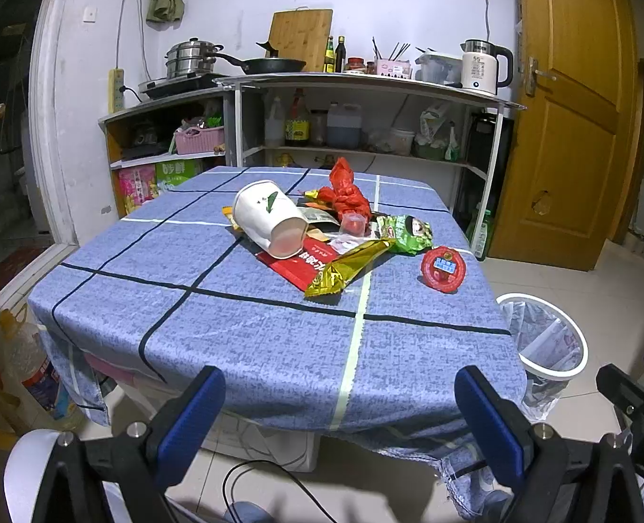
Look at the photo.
how about pixel column 326, row 143, is it farther than 60 centimetres from the camera
=> yep
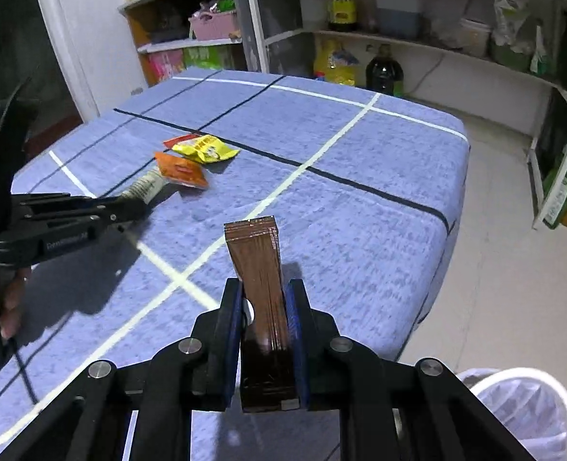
how about pixel column 346, row 95, is it farther than 70 centimetres from the camera
=> nope
